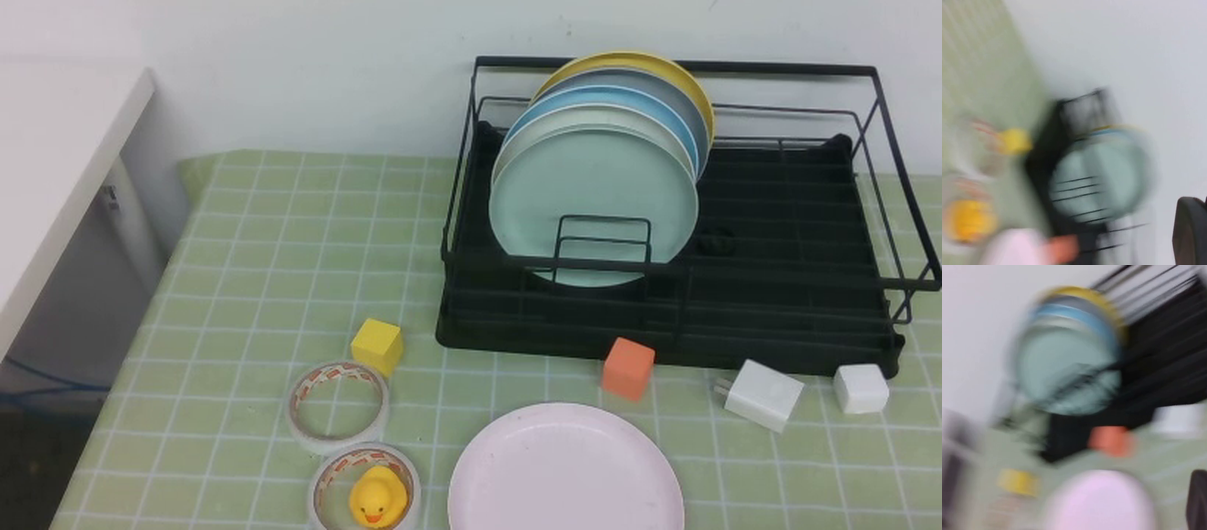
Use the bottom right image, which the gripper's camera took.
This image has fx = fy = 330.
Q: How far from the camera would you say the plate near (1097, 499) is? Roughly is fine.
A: It's 0.51 metres away.
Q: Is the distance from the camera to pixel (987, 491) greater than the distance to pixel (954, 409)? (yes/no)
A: no
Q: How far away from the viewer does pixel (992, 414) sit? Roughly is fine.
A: Depth: 1.01 metres.
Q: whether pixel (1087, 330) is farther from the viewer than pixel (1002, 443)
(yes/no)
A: no
